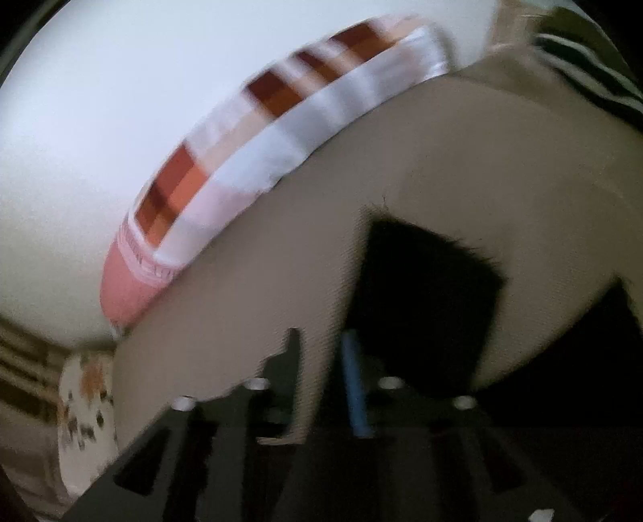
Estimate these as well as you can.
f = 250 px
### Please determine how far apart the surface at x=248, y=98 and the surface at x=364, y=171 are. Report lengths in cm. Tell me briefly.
approx 19.5 centimetres

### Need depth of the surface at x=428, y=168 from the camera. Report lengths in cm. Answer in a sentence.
I'd say 23.3 centimetres.

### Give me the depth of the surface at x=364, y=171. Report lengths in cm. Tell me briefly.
Maybe 28.1 centimetres.

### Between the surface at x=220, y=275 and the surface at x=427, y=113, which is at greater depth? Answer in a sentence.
The farther one is the surface at x=220, y=275.

